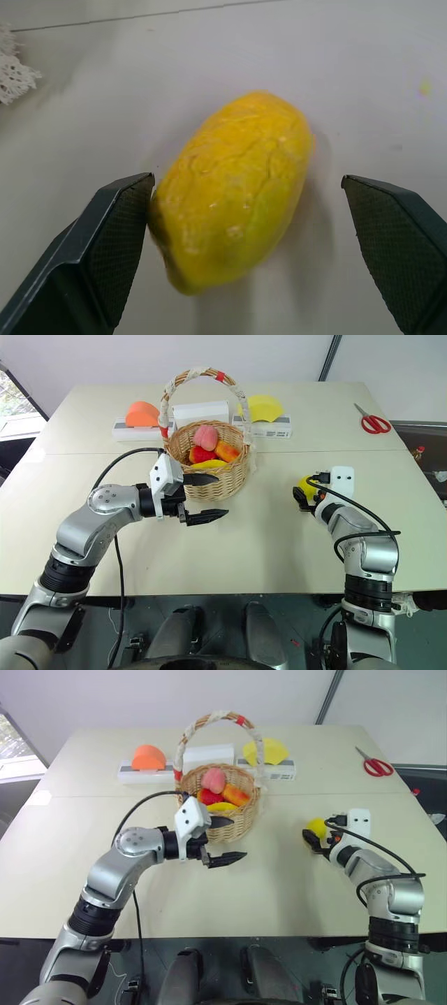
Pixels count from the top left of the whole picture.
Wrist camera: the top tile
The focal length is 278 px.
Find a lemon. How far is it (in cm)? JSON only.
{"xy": [235, 189], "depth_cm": 7.7}
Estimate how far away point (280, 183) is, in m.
0.084
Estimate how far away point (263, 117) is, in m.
0.096
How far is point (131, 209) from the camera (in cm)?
7.7
